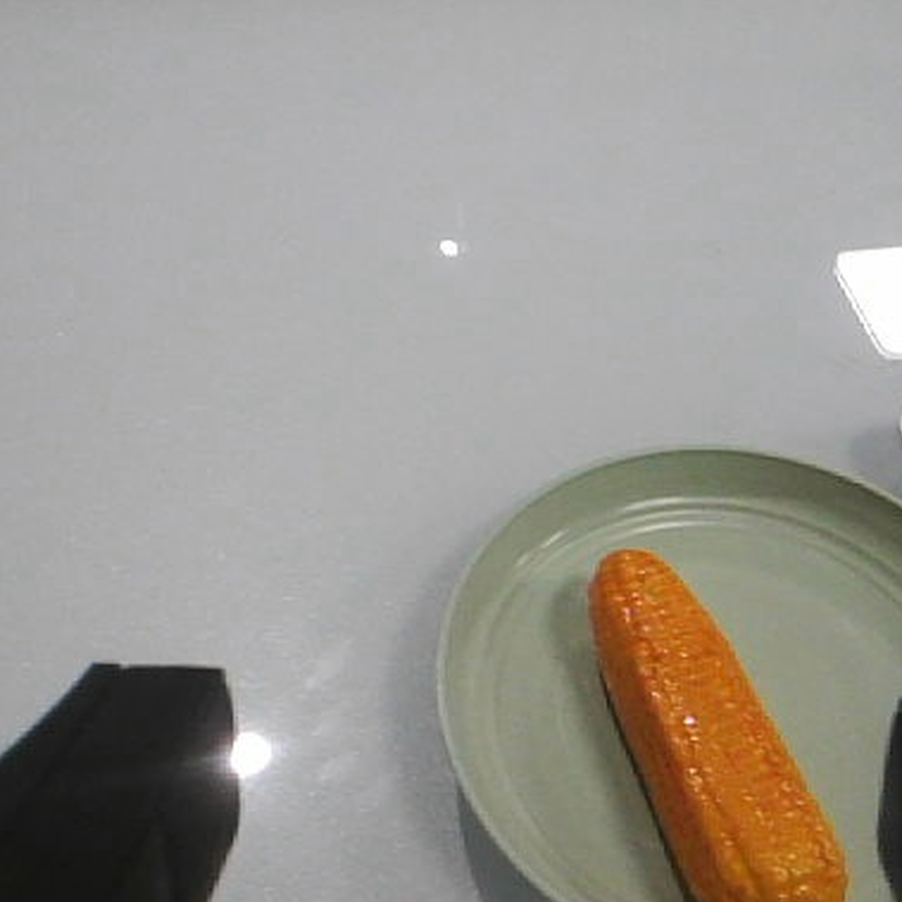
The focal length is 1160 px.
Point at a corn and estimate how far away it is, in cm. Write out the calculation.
Position in the image: (746, 829)
Opposite edges: (646, 783), (770, 717)
Apparent size = sqrt((770 - 646)^2 + (783 - 717)^2) = 140 px
True size: about 4.1 cm
Distance from the camera = focal length * true size / apparent size = 1160 * 4.1 / 140 = 34.0 cm
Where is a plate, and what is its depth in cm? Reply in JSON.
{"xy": [850, 605], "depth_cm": 41.8}
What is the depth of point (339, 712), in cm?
38.2
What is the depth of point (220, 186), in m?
0.57
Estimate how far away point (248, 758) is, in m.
0.37
